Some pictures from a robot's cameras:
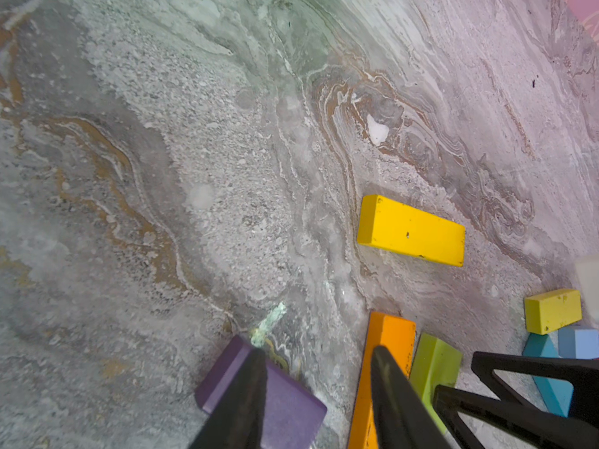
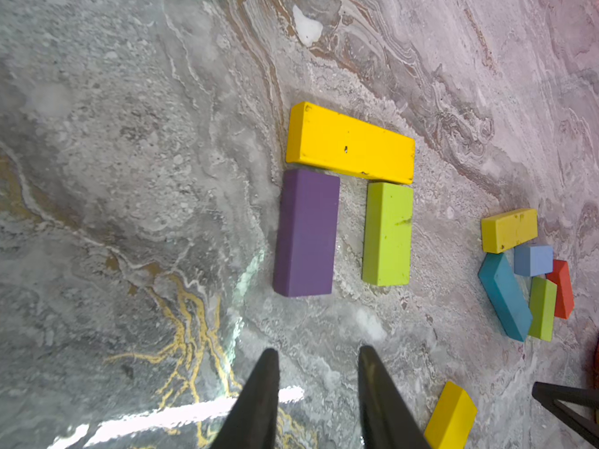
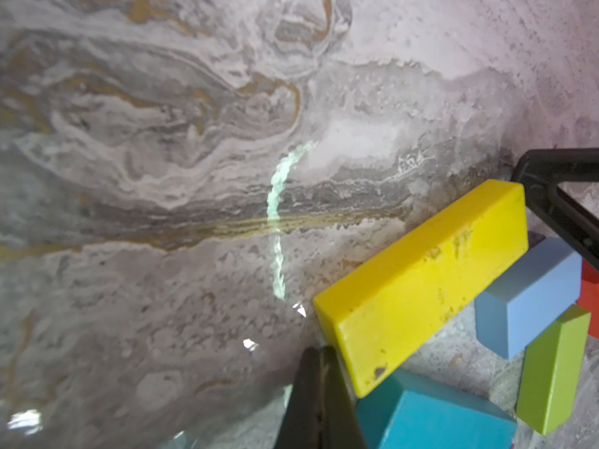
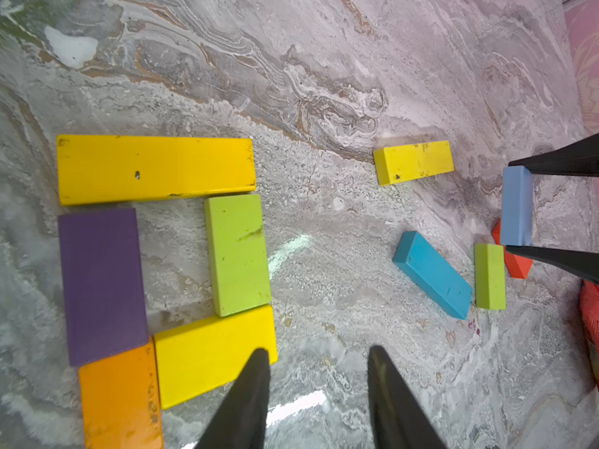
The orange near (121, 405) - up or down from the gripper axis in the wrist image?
down

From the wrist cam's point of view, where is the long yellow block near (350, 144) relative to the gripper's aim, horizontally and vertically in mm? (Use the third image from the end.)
right: 18 and up: 32

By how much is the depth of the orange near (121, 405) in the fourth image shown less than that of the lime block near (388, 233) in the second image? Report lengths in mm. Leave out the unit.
57

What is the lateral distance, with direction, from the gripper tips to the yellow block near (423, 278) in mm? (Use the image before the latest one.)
right: 33

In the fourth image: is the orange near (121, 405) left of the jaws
Yes

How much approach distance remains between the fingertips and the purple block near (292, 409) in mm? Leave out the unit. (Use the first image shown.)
23

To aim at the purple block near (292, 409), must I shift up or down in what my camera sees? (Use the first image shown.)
down

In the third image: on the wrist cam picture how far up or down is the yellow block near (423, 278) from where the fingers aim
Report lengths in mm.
up: 22

